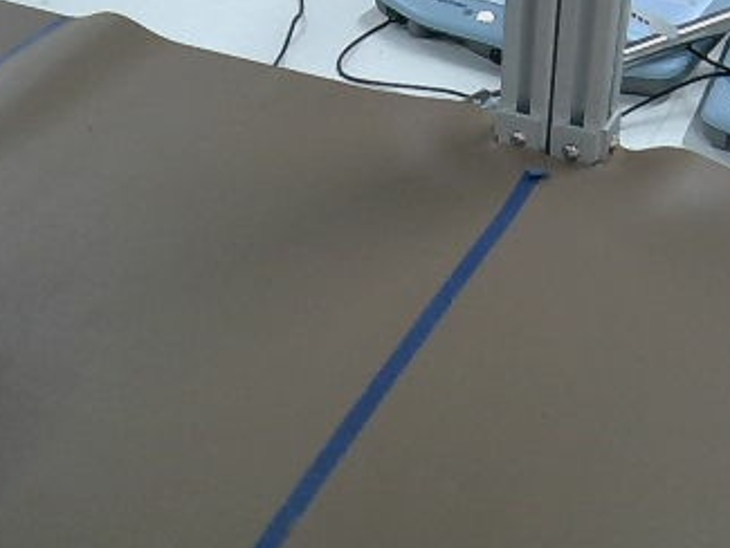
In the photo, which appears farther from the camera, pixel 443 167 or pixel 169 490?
pixel 443 167

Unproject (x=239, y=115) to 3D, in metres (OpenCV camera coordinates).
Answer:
(-0.081, -0.102, 0.671)

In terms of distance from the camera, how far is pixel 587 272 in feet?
1.76

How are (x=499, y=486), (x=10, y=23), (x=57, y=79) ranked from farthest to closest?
1. (x=10, y=23)
2. (x=57, y=79)
3. (x=499, y=486)

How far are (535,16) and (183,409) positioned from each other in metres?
0.28

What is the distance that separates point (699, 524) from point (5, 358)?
331 mm

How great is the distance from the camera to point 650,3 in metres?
0.92

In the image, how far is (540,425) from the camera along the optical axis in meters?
0.46

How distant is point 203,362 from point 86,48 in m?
0.34

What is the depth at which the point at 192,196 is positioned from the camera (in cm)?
60.7

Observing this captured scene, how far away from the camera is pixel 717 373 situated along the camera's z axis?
0.48 m

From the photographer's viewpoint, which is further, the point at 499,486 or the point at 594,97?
the point at 594,97

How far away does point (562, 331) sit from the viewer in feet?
1.66

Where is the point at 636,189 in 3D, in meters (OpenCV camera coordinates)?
(0.153, -0.047, 0.586)

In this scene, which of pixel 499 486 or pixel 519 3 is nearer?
pixel 499 486

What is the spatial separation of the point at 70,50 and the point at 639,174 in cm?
40.4

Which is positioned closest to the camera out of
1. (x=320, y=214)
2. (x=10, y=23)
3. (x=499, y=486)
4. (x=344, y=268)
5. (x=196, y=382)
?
(x=499, y=486)

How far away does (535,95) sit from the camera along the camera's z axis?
23.28 inches

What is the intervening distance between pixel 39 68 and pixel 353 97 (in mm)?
226

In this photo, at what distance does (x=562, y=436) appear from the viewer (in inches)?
17.86

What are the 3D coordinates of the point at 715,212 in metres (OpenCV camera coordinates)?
(0.191, -0.034, 0.569)

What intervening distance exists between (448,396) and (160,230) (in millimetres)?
204

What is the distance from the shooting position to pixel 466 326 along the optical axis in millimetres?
510
